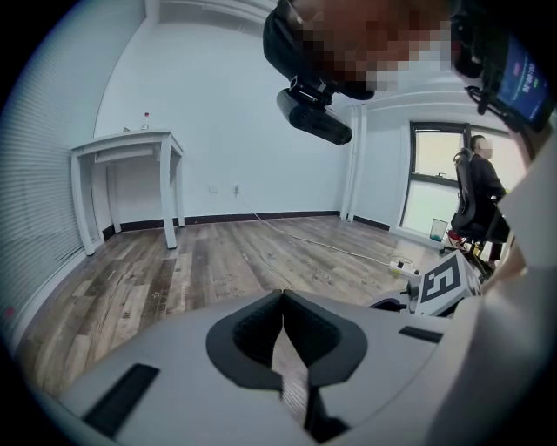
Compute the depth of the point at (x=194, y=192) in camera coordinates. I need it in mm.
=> Estimated at 1137 millimetres.
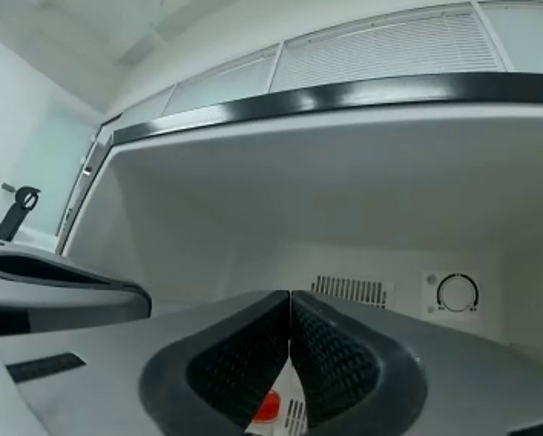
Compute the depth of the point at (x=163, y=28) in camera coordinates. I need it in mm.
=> Estimated at 2222 millimetres.
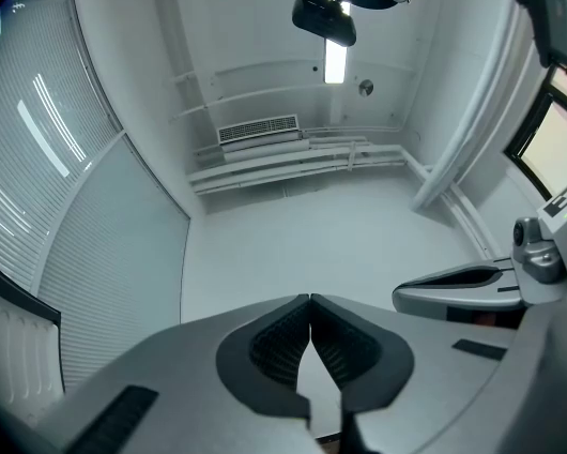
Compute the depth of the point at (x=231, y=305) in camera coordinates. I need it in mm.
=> Estimated at 1438 millimetres.
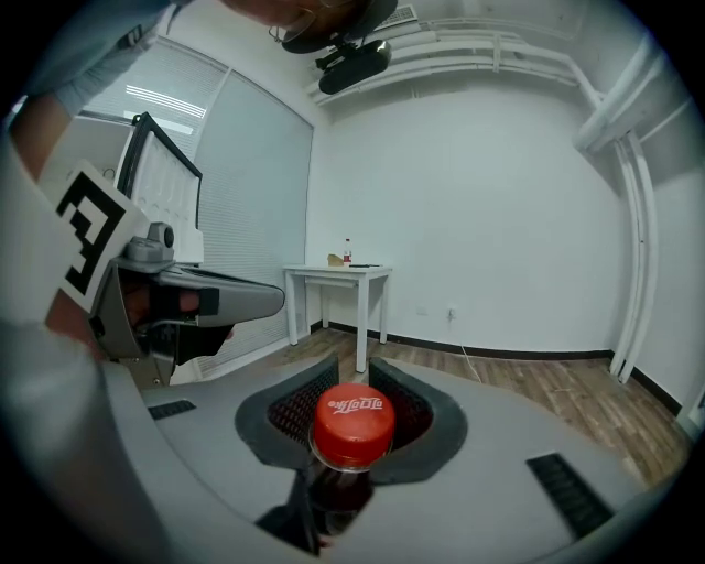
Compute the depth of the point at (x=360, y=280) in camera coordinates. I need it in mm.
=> Estimated at 1011 millimetres.
